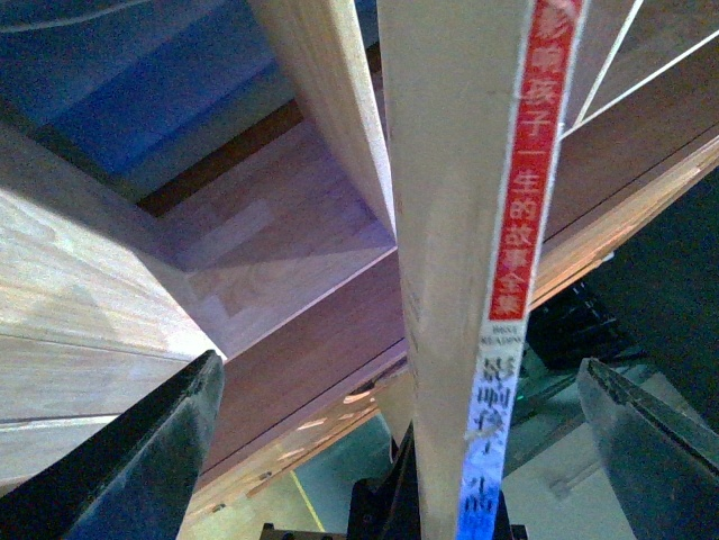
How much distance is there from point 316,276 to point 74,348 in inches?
15.04

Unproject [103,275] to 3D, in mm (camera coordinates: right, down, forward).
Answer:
(-282, -2, 493)

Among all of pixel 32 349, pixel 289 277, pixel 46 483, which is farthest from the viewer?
pixel 289 277

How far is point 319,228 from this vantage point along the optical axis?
0.74 metres

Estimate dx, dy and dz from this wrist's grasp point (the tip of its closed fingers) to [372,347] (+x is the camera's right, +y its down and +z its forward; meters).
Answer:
(0.016, 0.109, 0.729)

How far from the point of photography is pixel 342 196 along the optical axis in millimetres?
744

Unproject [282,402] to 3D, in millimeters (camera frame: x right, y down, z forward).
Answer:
(-141, 230, 823)

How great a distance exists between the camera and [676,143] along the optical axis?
0.86m

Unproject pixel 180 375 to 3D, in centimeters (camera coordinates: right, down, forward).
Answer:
(-3.5, 1.9, 8.7)

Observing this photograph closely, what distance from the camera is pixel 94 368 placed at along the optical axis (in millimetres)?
456

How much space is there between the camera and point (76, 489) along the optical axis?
0.199 ft

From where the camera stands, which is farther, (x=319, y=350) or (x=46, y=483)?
(x=319, y=350)

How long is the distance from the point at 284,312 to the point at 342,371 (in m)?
0.18

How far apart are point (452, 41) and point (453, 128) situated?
12 millimetres

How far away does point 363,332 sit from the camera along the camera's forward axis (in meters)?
0.83

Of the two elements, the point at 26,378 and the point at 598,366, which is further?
the point at 26,378

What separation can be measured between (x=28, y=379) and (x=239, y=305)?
0.35 metres

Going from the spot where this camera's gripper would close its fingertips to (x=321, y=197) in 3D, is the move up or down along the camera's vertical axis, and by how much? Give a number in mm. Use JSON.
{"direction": "up", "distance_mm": 152}

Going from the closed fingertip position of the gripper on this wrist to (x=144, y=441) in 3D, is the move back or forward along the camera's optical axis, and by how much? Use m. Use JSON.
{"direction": "back", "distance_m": 0.032}

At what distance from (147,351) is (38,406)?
11.1cm

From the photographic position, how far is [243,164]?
0.78 meters

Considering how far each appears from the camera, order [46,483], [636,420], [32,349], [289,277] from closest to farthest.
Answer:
1. [46,483]
2. [636,420]
3. [32,349]
4. [289,277]

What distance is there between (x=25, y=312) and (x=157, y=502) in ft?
1.14

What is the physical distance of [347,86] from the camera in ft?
1.10

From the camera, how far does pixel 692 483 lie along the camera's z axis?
7.2cm

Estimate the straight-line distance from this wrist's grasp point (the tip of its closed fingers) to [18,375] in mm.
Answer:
416

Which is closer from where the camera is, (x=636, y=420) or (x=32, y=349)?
(x=636, y=420)
